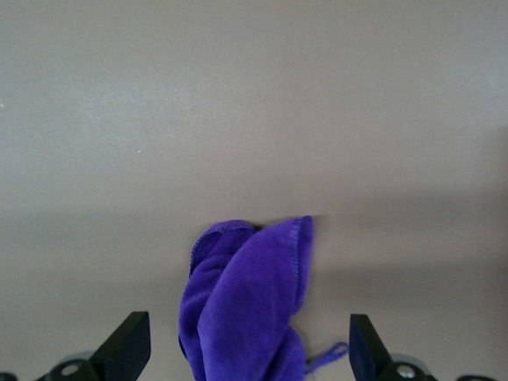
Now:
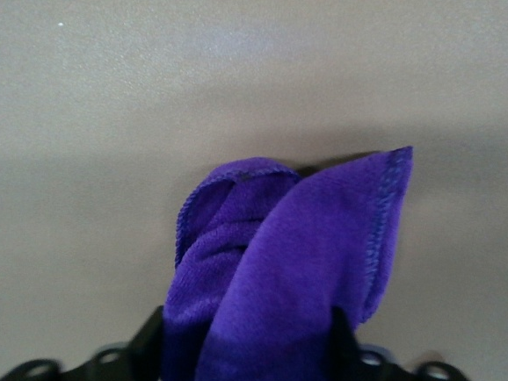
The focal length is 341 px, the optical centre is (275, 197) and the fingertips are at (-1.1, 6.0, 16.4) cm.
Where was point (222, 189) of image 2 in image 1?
[215, 235]
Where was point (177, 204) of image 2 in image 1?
[192, 242]
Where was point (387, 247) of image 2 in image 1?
[302, 269]
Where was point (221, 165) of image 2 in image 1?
[214, 223]
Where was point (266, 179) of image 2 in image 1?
[238, 231]
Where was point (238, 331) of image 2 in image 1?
[219, 309]
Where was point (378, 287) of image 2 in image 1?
[300, 291]
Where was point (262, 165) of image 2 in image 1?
[234, 224]
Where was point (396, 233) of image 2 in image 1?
[308, 261]
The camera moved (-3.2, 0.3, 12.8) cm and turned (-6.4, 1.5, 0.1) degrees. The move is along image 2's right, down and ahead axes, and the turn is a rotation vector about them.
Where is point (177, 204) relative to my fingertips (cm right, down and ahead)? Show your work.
Same point in image 1: (192, 242)
Lens distortion: small
Without the rotation = (192, 242) rotated by (6.4, -1.5, -0.1) degrees = (183, 204)
Disparity in x = 183 - 177 = 6 px, too small to triangulate
Estimated depth: about 16.5 cm
Right of the camera = (x - centre x) * depth / focal length = (177 - 275) * 16.5 / 341 = -4.7 cm
Down from the camera = (y - centre y) * depth / focal length = (204 - 197) * 16.5 / 341 = 0.3 cm
From the fingertips = (right, down, depth) - fingertips = (-4.7, 0.3, 16.5) - (-1.1, 6.0, 16.4) = (-3.6, -5.7, 0.1) cm
If I closed now, would that point be between the fingertips? no
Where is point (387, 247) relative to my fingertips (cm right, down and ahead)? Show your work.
Same point in image 1: (302, 269)
Lens distortion: small
Without the rotation = (302, 269) rotated by (6.4, -1.5, -0.1) degrees = (293, 230)
Disparity in x = 293 - 387 = -94 px
Pixels from centre = 293 - 275 = 18 px
Depth = (focal length * move right - pixels from centre * move ahead) / disparity = (341 * (-3.2) - 18 * 12.8) / (-94) = (-1091.2 - 230.4) / (-94) = -1321.6 / (-94) = 14.1 cm
Right of the camera = (x - centre x) * depth / focal length = (387 - 275) * 14.1 / 341 = 4.6 cm
Down from the camera = (y - centre y) * depth / focal length = (247 - 197) * 14.1 / 341 = 2.1 cm
From the fingertips = (right, down, depth) - fingertips = (4.6, 2.1, 14.1) - (-1.1, 6.0, 16.4) = (5.7, -3.9, -2.3) cm
If I closed now, would that point be between the fingertips? no
